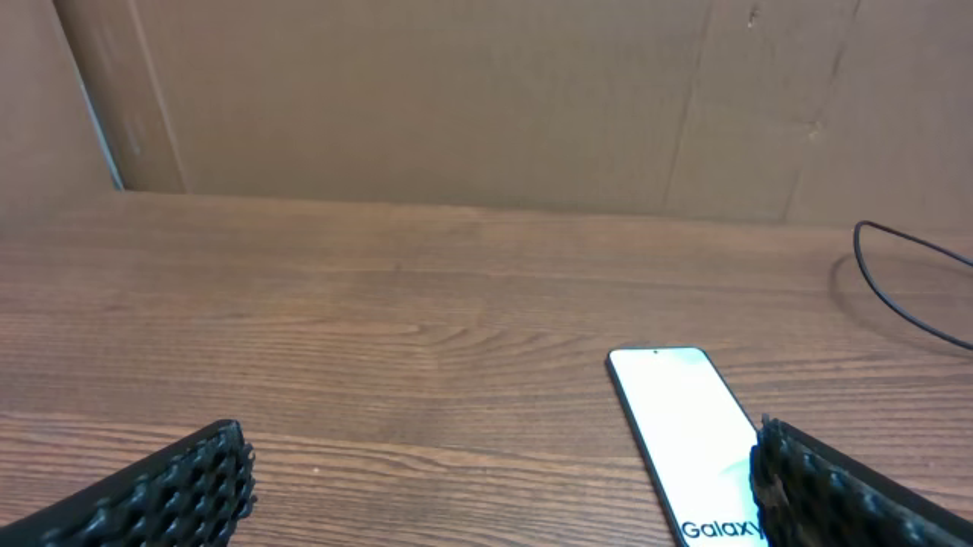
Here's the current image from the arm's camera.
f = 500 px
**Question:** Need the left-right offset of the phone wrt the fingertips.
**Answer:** 12.7cm to the right.

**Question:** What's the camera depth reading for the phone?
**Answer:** That's 30.3cm.

